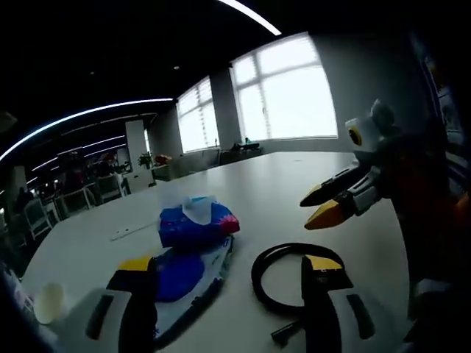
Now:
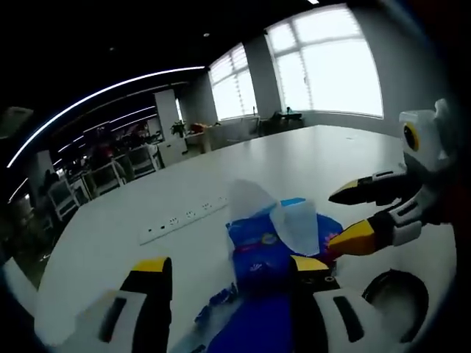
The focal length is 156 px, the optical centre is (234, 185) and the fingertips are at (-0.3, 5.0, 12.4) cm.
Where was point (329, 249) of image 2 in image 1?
[226, 222]
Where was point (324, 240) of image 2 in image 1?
[221, 217]
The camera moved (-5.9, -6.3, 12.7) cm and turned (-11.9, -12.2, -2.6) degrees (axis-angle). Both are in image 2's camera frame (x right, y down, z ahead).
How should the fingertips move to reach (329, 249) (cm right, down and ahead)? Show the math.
In image 1: (226, 222)
Lens distortion: too large to triangulate
Depth by eye ≈ 13.2 cm
Right of the camera ≈ 10.0 cm
Down from the camera ≈ 6.7 cm
From the fingertips = (right, down, depth) − fingertips = (10.0, 6.7, 13.2) − (-0.3, 5.0, 12.4) = (10.3, 1.7, 0.8) cm
Would the fingertips close on that exact spot? no
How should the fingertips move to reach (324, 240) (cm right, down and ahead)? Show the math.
In image 1: (221, 217)
Lens distortion: too large to triangulate
Depth by eye ≈ 13.9 cm
Right of the camera ≈ 9.6 cm
Down from the camera ≈ 5.8 cm
From the fingertips = (right, down, depth) − fingertips = (9.6, 5.8, 13.9) − (-0.3, 5.0, 12.4) = (9.9, 0.8, 1.5) cm
Would the fingertips close on that exact spot? no
